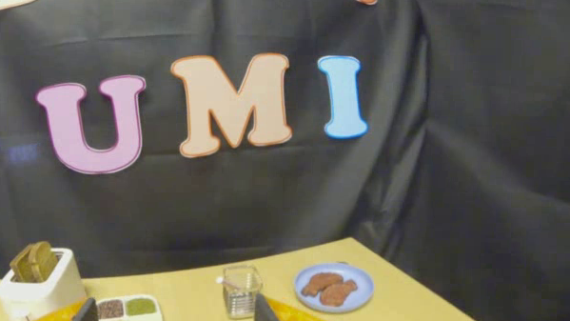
am i right that the cup located at <241, 290> is further from camera than the plate located at <335, 286>
Reply YES or NO. NO.
Does pixel <49, 130> lie beyond 140 centimeters of the camera? Reply YES or NO. NO.
Next: depth of pixel <136, 105> minus depth of the white holder located at <39, 290>. (Unit: cm) Round it. Tell me briefly. 38 centimeters farther.
Report the depth value at pixel <211, 240>. (Unit: cm) Round it. Tell me briefly. 90 centimeters, roughly.
How far do you reckon the white holder located at <39, 290> is from the cup located at <241, 290> in cm? Round it. Tell me briefly. Best guess: 39 centimeters.
which is deeper pixel <277, 274> or pixel <345, 156>
Answer in a sentence. The more distant is pixel <345, 156>.
Say how far the plate located at <335, 286> is from pixel <345, 156>. (Unit: cm) Round it. Answer in a sentence. It's about 50 centimeters.
